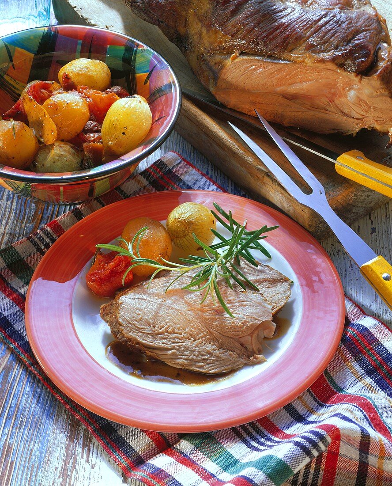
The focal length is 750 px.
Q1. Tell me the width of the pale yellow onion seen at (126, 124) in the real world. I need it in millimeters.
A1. 40 mm

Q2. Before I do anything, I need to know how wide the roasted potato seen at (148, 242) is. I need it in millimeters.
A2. 42 mm

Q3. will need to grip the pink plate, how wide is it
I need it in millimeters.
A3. 252 mm

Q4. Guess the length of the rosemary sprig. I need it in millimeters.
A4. 141 mm

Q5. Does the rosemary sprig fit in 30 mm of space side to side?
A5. No

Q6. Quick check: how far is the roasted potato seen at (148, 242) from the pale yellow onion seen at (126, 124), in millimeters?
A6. 112 mm

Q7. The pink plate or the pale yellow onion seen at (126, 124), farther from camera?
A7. The pale yellow onion

